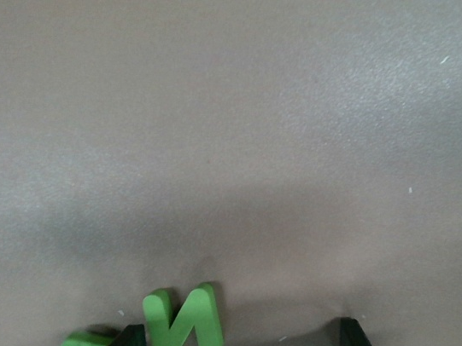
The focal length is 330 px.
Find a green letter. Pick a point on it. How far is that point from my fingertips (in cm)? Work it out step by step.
Where the fingertips would meet: at (243, 326), depth ≈ 16.4 cm
Green letter: at (197, 313), depth ≈ 14.3 cm
Ahead = object depth − fingertip depth = 14.3 − 16.4 = -2.1 cm
Right of the fingertips ≈ -1.8 cm
Down from the fingertips ≈ -1.3 cm
Total distance = √(ahead² + right² + down²) = √((-2.1)² + (-1.8)² + (-1.3)²) = 3.1 cm
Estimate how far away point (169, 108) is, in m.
0.138
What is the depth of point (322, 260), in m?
0.142
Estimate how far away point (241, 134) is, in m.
0.138
